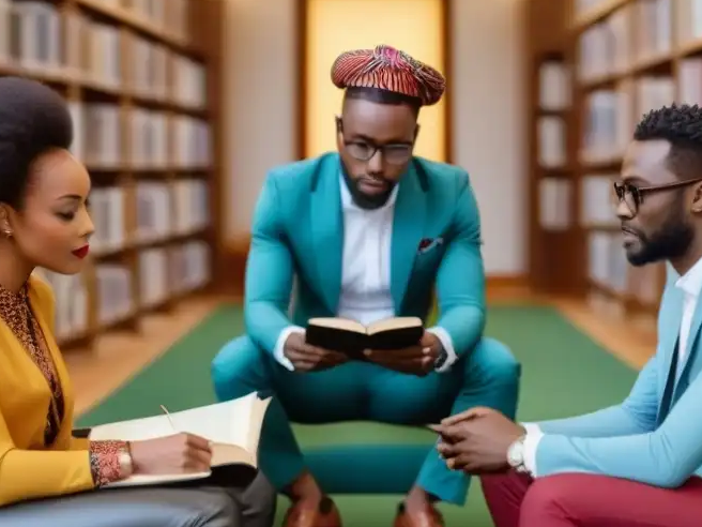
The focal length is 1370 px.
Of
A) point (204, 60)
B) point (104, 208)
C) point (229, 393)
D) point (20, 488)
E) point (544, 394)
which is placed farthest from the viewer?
point (204, 60)

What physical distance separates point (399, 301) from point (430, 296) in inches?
13.1

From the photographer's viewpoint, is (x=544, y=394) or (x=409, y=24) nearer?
(x=544, y=394)

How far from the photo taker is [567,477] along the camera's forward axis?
6.10 ft

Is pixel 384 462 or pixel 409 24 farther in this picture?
pixel 409 24

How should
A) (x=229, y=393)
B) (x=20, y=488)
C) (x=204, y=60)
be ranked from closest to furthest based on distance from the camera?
(x=20, y=488), (x=229, y=393), (x=204, y=60)

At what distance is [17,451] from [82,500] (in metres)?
0.11

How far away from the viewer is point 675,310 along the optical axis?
2068 mm

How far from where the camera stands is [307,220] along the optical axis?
10.3ft

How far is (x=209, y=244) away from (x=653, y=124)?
26.8ft

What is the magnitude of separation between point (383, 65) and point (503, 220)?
25.0 ft

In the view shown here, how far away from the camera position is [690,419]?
183cm

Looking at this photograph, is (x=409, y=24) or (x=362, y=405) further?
(x=409, y=24)

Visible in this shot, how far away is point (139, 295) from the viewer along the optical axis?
7800 mm

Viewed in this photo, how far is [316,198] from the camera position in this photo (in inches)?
124

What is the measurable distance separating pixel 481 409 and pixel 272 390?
47.6 inches

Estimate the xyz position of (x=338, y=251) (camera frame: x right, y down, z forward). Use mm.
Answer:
(-28, -28, 3157)

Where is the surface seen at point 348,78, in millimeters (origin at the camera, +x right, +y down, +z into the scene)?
(-6, -396, 2952)

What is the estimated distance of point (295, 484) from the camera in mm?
3250

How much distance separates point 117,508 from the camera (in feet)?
5.90

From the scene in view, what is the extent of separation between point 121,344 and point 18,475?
554 centimetres

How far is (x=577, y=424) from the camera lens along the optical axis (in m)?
2.22

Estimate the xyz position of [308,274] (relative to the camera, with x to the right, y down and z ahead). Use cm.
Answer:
(-10, 3, 321)
